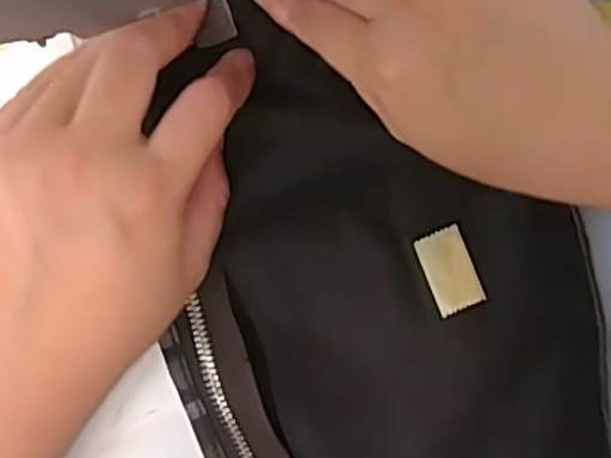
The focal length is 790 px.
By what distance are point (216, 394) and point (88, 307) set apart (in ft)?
0.220

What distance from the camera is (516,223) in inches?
11.58

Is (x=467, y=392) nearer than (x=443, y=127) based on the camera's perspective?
No

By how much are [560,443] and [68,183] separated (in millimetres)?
201

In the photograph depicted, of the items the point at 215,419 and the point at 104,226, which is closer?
the point at 104,226

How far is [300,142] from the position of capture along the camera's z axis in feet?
0.959

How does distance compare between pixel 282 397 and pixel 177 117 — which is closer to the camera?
pixel 177 117

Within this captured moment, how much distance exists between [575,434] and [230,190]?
161mm

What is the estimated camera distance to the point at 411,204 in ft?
0.962

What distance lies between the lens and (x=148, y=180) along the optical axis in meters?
0.245

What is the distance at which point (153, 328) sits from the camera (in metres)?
0.260

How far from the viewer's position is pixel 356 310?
290 millimetres

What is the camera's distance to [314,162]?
29.2 cm

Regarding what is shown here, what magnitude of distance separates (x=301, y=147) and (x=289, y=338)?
0.070 m

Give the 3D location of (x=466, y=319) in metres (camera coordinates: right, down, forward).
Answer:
(0.059, 0.033, 0.289)

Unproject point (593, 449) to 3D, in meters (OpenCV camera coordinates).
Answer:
(0.112, 0.085, 0.299)

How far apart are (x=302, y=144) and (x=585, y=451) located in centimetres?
16.0

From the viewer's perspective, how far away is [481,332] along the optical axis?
29.0 cm

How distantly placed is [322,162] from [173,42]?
0.067 m

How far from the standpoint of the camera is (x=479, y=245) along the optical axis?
293 millimetres

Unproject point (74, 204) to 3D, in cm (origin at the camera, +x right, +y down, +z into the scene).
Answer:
(-6.9, -0.7, 23.8)
